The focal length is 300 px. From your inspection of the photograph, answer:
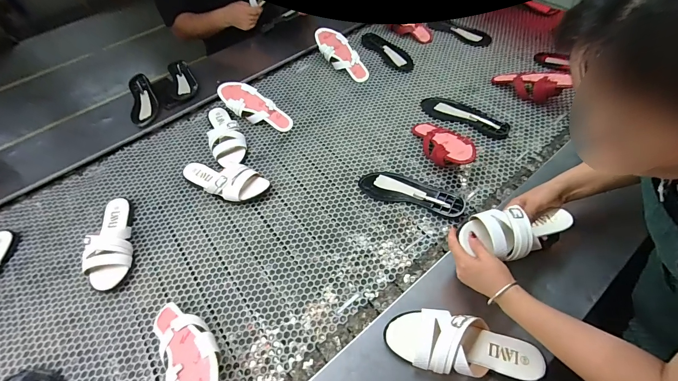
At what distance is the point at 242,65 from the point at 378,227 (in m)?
0.933

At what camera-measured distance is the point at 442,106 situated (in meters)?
0.929

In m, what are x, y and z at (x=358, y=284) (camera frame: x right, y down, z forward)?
(0.040, 0.198, 0.640)

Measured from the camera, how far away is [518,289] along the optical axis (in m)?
0.472

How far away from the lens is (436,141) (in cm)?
77.9

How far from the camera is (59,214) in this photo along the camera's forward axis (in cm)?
80.8

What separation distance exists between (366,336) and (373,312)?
5.5 cm

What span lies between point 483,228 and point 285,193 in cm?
47.3

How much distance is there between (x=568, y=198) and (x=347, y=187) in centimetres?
47.0

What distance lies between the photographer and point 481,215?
0.568 metres

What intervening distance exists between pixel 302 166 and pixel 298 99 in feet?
0.930

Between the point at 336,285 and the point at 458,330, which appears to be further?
the point at 336,285

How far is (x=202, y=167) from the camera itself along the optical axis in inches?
33.12

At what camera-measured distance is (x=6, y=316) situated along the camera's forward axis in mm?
663

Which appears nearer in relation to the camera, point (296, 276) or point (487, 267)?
point (487, 267)

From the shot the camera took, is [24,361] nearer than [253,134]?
Yes

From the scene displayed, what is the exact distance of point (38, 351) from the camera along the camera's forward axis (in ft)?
1.991

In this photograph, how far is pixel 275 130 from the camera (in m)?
0.924

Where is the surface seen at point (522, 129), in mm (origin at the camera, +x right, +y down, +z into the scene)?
(512, -171, 851)

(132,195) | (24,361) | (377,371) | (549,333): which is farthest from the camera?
(132,195)

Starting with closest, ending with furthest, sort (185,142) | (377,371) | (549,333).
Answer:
1. (549,333)
2. (377,371)
3. (185,142)

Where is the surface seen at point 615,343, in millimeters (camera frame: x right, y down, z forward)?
(366, 203, 403)

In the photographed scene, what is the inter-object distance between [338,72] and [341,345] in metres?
0.842
